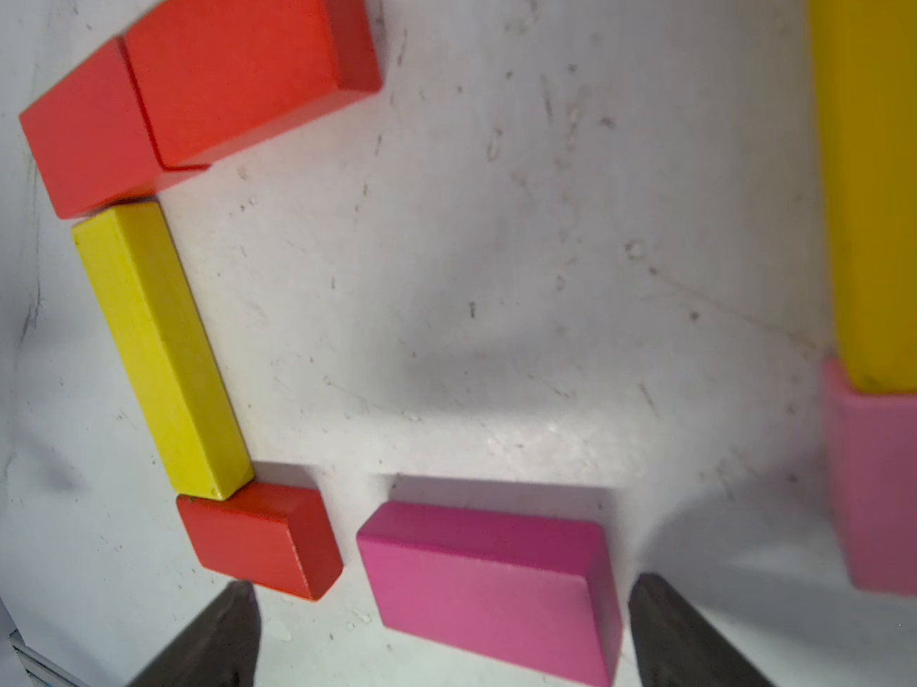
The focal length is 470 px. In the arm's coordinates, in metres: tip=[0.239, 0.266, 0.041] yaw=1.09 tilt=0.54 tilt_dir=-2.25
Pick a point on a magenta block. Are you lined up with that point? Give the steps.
Magenta block: pixel (488, 587)
Spot straight below the gripper: (473, 557)
Error right in the image ~ 0.004 m
Error up in the image ~ -0.006 m
Image right, in the arm's axes = (cos(yaw), sin(yaw)) = (cos(1.09), sin(1.09)) = (0.462, 0.887)
Image up, in the arm's axes = (-sin(yaw), cos(yaw)) = (-0.887, 0.462)
Move = error right * image right + error up * image up = 0.004 * (0.462, 0.887) + (-0.006) * (-0.887, 0.462) = (0.007, 0.001) m
New position = tip + move = (0.239, 0.266) + (0.007, 0.001) = (0.246, 0.267) m
Distance to move = sqrt(0.007**2 + 0.001**2) = 0.007 m
Lined up (within 0.02 m)? 0.007 < 0.02, so yes
